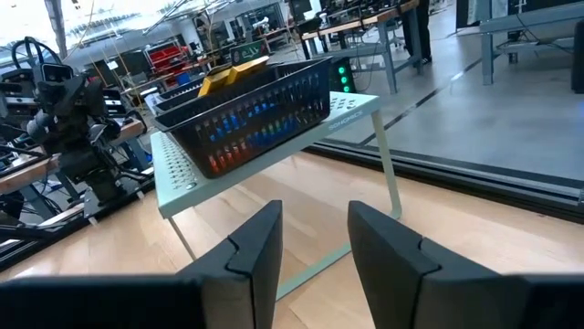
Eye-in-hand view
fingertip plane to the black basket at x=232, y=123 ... 13 centimeters.
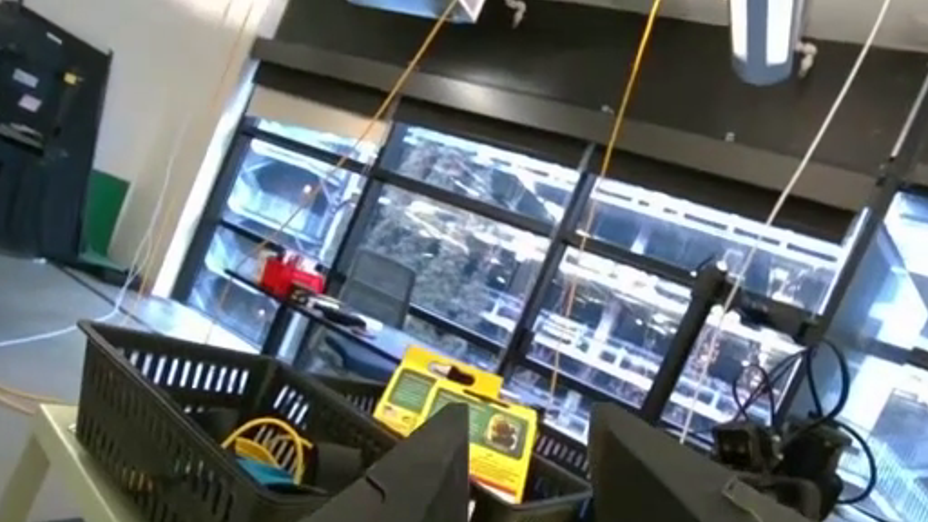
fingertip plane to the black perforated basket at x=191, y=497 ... 7 centimeters.
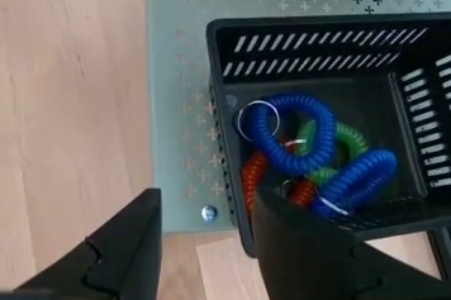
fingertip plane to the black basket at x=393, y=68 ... 17 centimeters.
